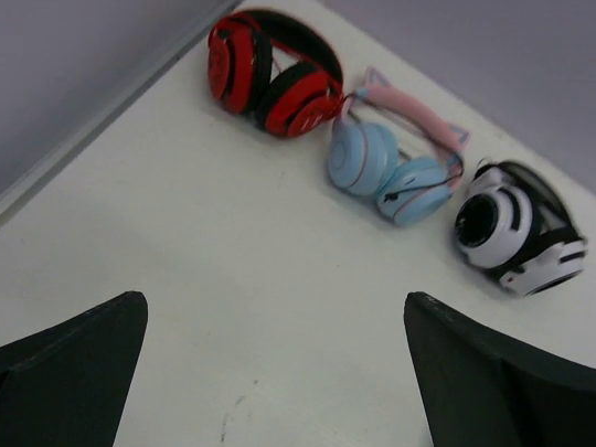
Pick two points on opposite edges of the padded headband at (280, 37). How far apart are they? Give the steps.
Physical span ≈ 14.3 cm
Opposite edges: (234, 13), (341, 69)
Span in pixels = sqrt((341 - 234)^2 + (69 - 13)^2) = 121 px
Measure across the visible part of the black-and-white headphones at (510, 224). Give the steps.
Physical span ≈ 14.4 cm
Opposite edges: (468, 196), (580, 271)
Span in pixels = sqrt((580 - 468)^2 + (271 - 196)^2) = 135 px
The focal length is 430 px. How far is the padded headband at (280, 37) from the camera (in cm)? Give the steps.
Depth = focal length * physical span / span in pixels = 430 * 14.3 / 121 = 50.8 cm
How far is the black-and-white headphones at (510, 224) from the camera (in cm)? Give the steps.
Depth = focal length * physical span / span in pixels = 430 * 14.4 / 135 = 45.9 cm
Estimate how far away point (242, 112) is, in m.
0.476
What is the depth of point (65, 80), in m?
0.411
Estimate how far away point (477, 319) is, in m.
0.501
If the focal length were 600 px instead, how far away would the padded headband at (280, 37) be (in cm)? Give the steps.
Depth = focal length * physical span / span in pixels = 600 * 14.3 / 121 = 70.9 cm
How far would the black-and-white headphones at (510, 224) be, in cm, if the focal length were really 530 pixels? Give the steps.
Depth = focal length * physical span / span in pixels = 530 * 14.4 / 135 = 56.5 cm
